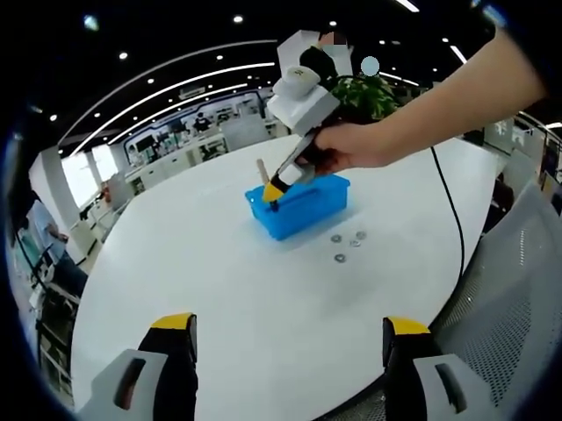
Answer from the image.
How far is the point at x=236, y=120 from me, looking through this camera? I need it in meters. Roughly 1.472 m.
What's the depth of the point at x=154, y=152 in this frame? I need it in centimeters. Roughly 351.0 cm.
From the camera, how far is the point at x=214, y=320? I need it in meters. Roughly 0.198 m.
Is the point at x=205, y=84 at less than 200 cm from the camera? No.
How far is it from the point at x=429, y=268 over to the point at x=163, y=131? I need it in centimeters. Roughly 529.4 cm.
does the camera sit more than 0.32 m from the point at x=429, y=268 No.
